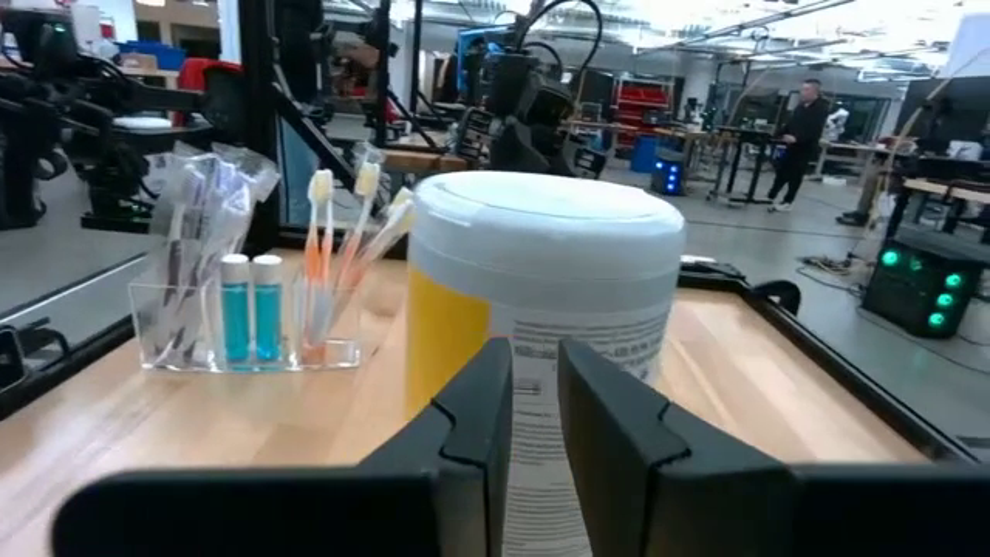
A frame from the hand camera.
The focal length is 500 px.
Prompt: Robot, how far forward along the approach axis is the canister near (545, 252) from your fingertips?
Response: approximately 0.050 metres

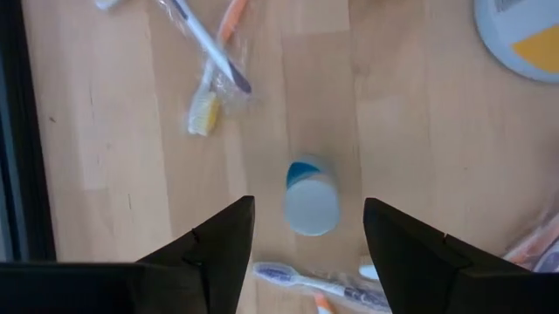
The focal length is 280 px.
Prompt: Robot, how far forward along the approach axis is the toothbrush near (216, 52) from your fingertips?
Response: approximately 0.096 metres

